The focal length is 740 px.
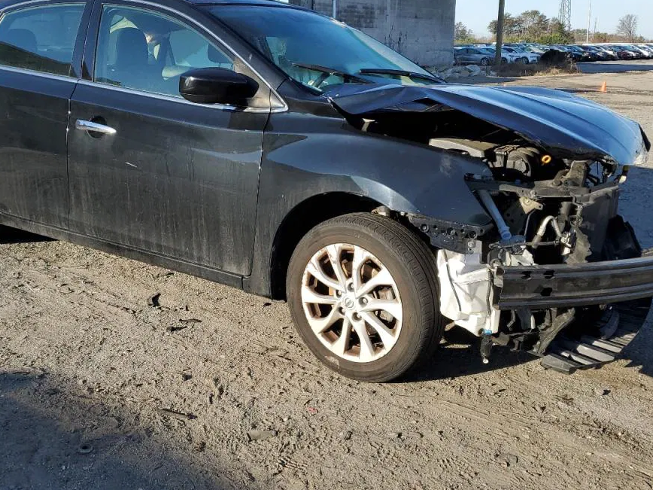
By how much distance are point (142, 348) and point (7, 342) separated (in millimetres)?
685

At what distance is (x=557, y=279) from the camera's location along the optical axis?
3.06 metres

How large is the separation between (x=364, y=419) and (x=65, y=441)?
3.97ft

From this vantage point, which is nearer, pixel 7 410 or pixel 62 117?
pixel 7 410

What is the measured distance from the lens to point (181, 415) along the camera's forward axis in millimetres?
3078

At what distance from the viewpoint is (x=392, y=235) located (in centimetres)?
324

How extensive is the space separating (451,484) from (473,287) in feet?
2.66

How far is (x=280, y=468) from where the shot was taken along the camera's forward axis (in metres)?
2.77

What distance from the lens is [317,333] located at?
3.53 metres

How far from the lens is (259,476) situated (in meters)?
2.71

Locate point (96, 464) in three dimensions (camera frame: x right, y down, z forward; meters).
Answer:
(-0.84, 0.80, 2.69)

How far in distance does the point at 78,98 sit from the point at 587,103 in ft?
9.37

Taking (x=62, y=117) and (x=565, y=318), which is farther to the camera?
(x=62, y=117)

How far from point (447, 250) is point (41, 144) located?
2.57 metres

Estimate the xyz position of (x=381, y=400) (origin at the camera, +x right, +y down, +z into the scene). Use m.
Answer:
(0.24, 0.69, 3.33)

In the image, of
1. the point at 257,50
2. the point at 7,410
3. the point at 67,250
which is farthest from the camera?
the point at 67,250

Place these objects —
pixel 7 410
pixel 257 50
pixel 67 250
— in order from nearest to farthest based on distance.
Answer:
pixel 7 410 → pixel 257 50 → pixel 67 250

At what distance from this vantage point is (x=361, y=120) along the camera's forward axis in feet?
11.1

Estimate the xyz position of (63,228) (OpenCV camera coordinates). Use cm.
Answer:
(-159, -10, 436)

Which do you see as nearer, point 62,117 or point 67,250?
point 62,117

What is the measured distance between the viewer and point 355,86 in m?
3.68

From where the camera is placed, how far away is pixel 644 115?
15.4 metres

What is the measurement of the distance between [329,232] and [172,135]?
41.0 inches
